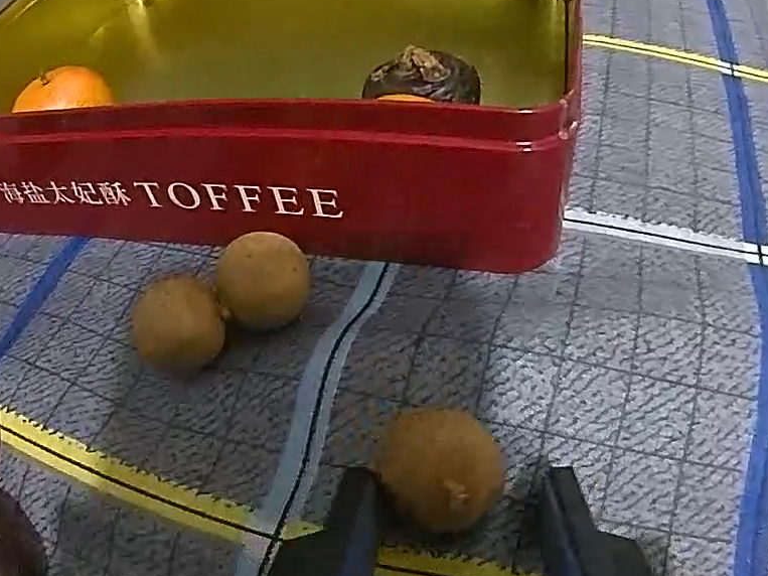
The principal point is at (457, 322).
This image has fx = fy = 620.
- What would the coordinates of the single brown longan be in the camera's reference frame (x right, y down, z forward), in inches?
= [-0.1, 1.0, 4.5]
